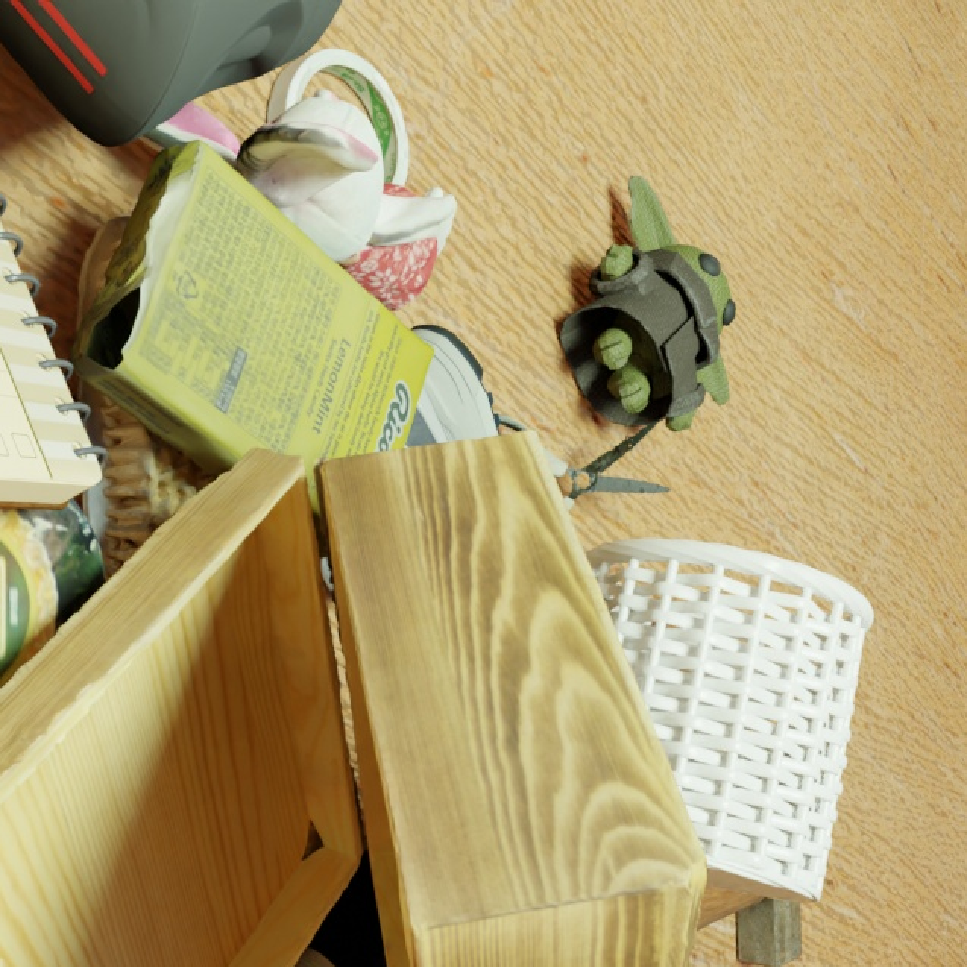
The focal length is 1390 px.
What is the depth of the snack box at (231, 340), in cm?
63.8
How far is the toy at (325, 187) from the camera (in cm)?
69.0
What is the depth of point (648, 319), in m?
0.92
